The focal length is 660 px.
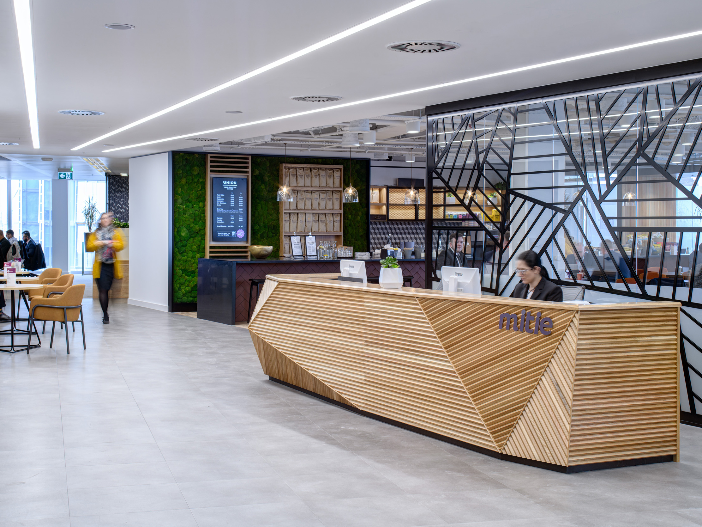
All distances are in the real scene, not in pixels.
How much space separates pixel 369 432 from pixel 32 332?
547 cm

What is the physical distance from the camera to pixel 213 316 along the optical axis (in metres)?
11.8

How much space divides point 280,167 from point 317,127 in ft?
14.1

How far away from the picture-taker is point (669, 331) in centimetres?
455

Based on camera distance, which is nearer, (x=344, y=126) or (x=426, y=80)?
(x=426, y=80)

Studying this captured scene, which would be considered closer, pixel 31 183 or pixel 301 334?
pixel 301 334

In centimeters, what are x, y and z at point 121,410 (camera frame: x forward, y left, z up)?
(581, 202, -129)

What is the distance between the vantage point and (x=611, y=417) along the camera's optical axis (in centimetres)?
439

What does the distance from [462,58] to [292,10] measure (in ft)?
5.90

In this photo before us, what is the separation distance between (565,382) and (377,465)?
135 centimetres

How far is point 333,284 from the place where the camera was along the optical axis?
19.7 feet

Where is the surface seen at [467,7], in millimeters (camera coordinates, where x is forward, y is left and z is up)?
(4067, -714, 1564)

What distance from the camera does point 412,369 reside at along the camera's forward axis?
5204 millimetres

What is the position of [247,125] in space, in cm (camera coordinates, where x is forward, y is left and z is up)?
(932, 146, 194)

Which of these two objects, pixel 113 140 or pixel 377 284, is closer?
pixel 377 284

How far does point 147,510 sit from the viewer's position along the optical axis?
3651 millimetres

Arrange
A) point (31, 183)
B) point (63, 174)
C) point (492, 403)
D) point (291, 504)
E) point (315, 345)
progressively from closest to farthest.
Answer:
point (291, 504), point (492, 403), point (315, 345), point (63, 174), point (31, 183)

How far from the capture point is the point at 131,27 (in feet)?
14.9

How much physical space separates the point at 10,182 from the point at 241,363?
18088 mm

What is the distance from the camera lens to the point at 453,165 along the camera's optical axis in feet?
25.4

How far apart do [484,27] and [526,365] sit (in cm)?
230

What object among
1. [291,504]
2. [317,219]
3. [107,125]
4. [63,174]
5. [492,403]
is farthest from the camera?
[63,174]

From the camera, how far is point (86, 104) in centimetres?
761
